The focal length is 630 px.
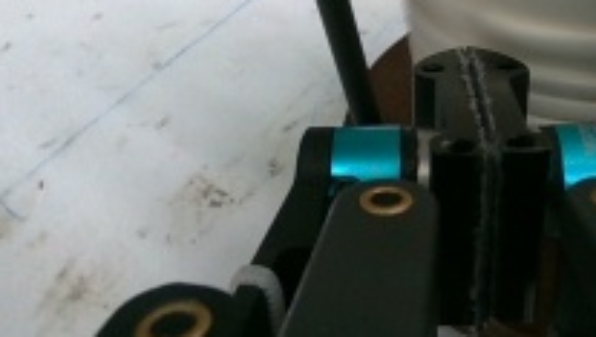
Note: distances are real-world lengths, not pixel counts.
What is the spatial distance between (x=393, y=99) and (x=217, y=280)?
0.066 meters

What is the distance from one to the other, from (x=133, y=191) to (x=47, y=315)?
0.036m

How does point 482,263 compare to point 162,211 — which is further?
point 162,211

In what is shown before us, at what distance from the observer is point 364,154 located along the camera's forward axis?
9.0 cm

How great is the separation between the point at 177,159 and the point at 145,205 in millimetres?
15

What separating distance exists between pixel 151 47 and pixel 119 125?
3.5cm

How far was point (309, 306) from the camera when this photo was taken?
0.195ft

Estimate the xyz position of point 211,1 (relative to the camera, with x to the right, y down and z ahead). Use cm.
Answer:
(-2.9, -5.8, 22.4)

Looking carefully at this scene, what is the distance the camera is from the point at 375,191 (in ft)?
0.251

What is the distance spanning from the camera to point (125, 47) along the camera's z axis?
0.217 meters

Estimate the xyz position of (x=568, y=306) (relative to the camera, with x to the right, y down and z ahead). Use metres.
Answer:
(0.034, 0.018, 0.075)

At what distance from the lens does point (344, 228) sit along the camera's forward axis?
70mm

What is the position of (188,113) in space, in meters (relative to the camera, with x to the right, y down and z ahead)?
(-0.030, -0.016, 0.188)

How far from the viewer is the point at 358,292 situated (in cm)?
6.0

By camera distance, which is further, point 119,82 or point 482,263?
point 119,82

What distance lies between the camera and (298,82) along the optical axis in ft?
0.612

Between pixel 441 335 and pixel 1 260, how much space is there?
0.110 meters

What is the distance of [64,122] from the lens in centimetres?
19.8

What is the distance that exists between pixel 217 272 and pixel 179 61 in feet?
0.269

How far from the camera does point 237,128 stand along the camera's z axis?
18.0cm

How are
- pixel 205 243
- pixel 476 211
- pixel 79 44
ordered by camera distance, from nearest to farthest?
pixel 476 211
pixel 205 243
pixel 79 44

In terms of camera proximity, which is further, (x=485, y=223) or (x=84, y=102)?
(x=84, y=102)

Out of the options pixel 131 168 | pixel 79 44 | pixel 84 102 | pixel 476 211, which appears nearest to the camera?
pixel 476 211
